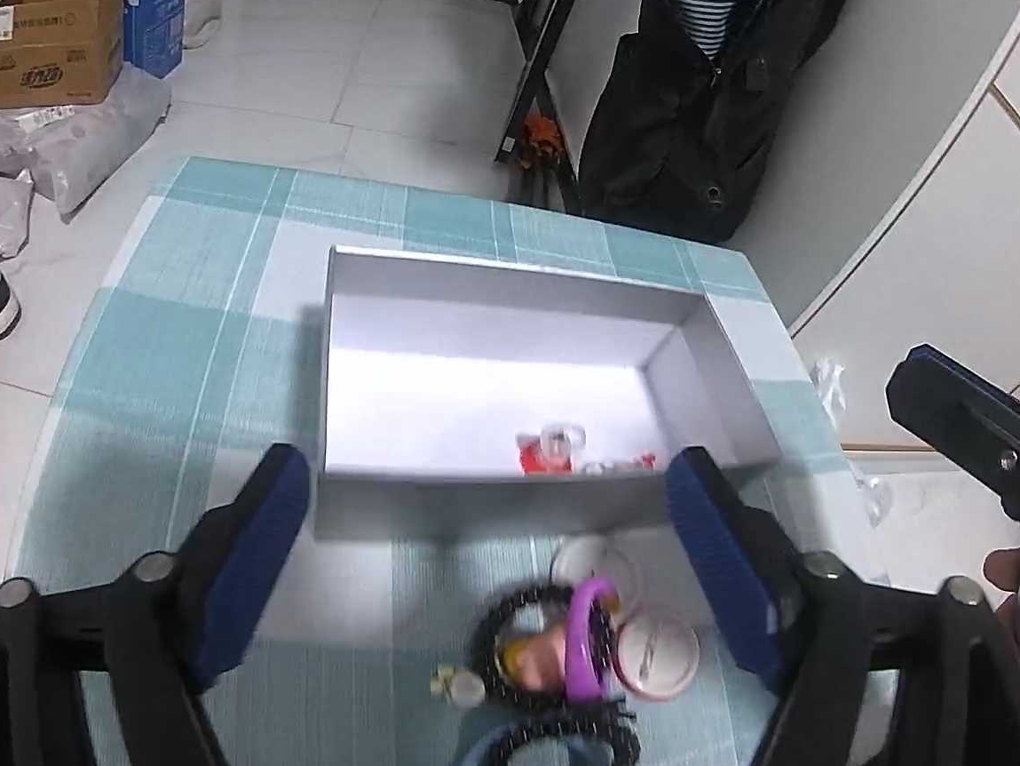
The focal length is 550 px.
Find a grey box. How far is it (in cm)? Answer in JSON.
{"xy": [449, 356], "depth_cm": 26.4}
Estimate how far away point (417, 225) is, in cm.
33.1
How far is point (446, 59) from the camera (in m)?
1.551
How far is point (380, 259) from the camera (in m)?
0.214
